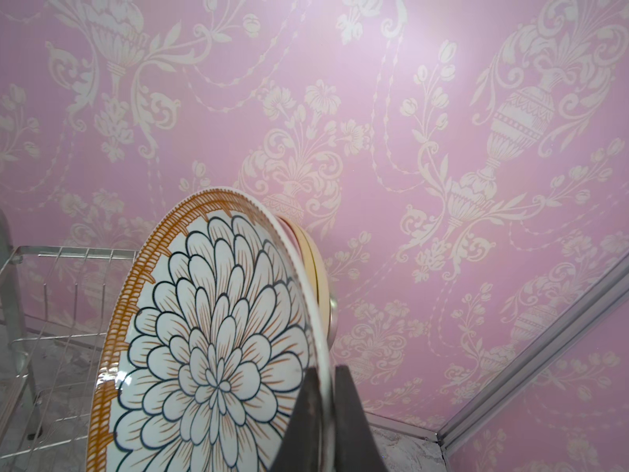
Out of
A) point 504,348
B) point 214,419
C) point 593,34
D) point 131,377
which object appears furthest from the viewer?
point 504,348

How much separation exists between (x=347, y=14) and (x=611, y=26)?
33.5 cm

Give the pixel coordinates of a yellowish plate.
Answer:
(313,270)

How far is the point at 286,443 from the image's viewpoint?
6.4cm

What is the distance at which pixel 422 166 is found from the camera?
407 mm

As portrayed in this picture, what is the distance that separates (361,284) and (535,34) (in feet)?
1.399

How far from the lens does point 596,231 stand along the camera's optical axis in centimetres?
43.6

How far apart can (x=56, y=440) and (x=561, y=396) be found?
89.8 centimetres

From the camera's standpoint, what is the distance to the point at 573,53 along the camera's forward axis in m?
0.329

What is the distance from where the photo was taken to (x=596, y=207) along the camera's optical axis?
0.417m

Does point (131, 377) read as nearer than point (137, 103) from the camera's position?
Yes

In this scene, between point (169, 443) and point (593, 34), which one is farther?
point (593, 34)

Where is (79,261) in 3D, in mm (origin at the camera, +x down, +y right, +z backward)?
(45, -445, -524)

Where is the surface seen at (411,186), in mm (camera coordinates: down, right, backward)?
(-76, 158, -423)

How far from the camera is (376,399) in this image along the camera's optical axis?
0.667 meters

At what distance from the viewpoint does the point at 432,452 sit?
655 millimetres

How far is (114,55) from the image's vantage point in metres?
0.369

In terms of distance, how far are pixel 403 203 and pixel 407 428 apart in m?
0.580
